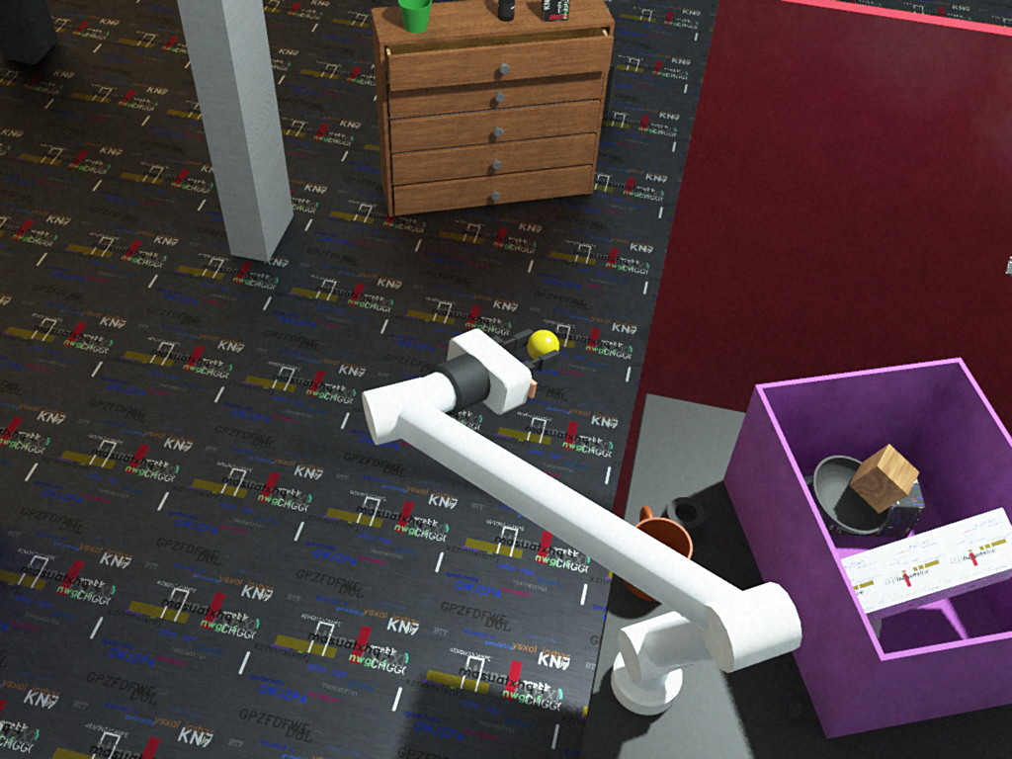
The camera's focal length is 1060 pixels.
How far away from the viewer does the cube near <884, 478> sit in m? 1.33 metres
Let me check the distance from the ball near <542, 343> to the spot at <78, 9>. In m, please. 3.23 metres
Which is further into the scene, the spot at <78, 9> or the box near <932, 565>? the spot at <78, 9>
